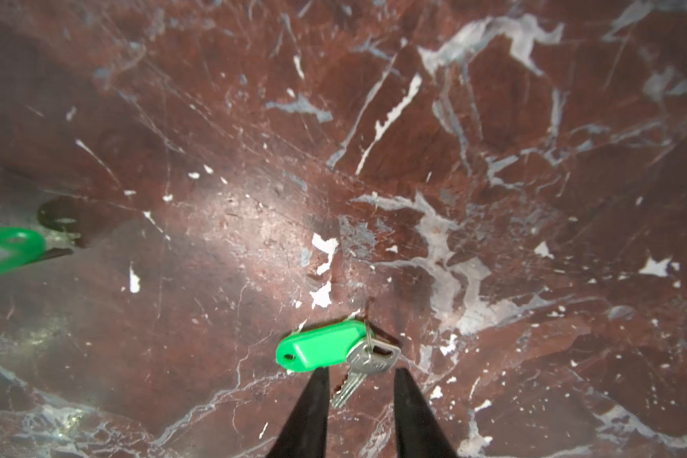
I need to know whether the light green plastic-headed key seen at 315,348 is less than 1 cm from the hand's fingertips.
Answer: no
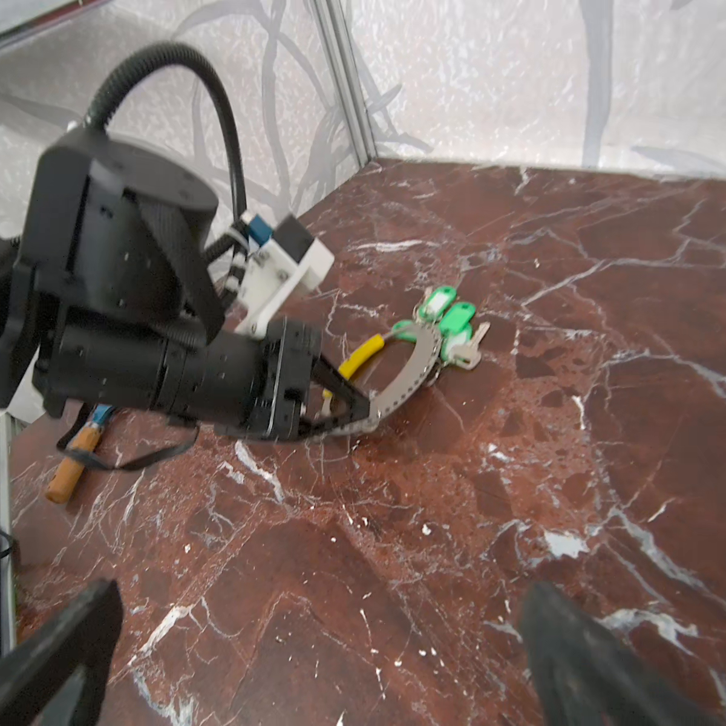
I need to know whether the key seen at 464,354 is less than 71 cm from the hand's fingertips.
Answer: yes
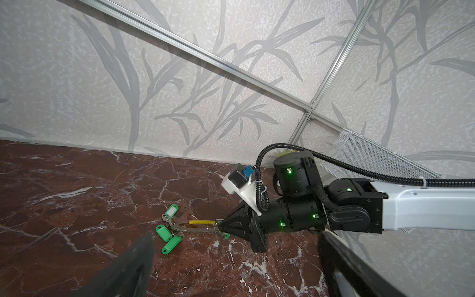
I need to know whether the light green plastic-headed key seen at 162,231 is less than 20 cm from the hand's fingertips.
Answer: no
